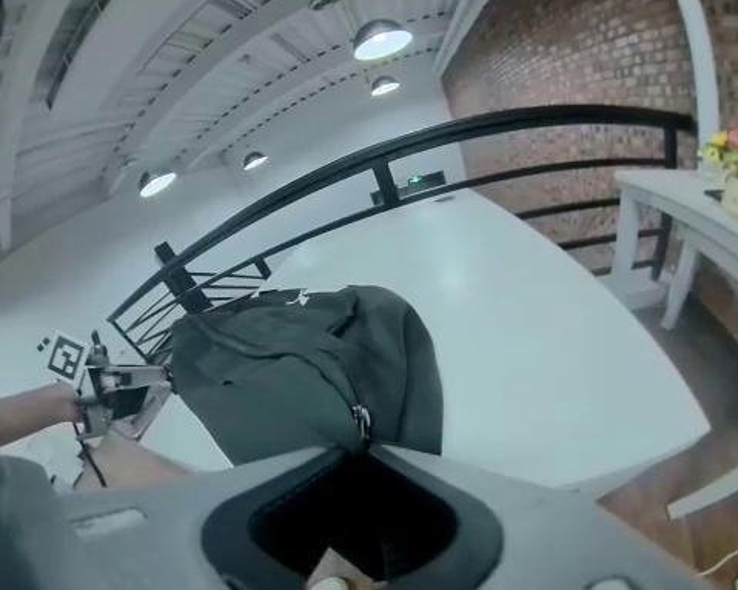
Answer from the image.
is the camera less than 10 ft away from point 298,159
Write 1 for yes and 0 for no. 0
Point 325,173 is how far from the camera, in feet? About 3 ft.
Of point 458,167 and point 164,177, is the latter farther from the camera? Write 1 for yes and 0 for no. 0
the depth at point 501,168, in feet? The depth is 11 ft.
What is the Euclidean distance between point 188,167 and point 458,167, in feet? They're about 20 ft apart.
What's the range from the camera to point 188,167, in feet? Depth: 13 ft.
Give an estimate of the distance between point 501,168 and point 507,231. Give it in feet. About 13 ft, straight-line.
